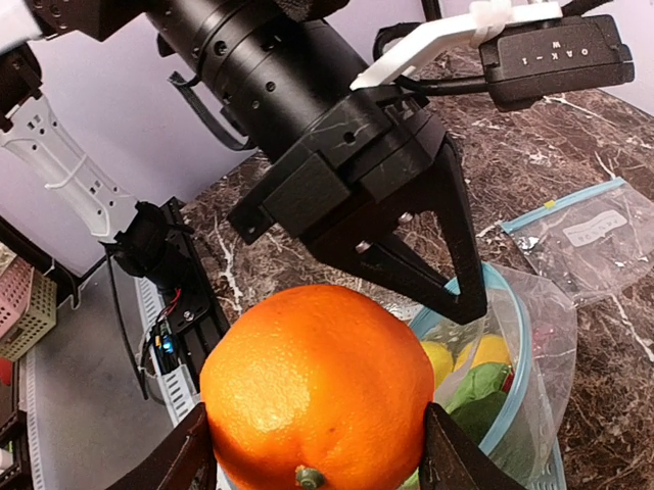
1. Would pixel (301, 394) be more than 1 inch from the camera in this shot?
yes
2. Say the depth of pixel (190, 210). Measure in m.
0.611 metres
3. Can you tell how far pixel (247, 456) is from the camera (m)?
0.076 metres
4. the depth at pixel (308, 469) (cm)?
7.2 centimetres
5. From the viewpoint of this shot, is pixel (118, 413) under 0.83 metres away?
yes
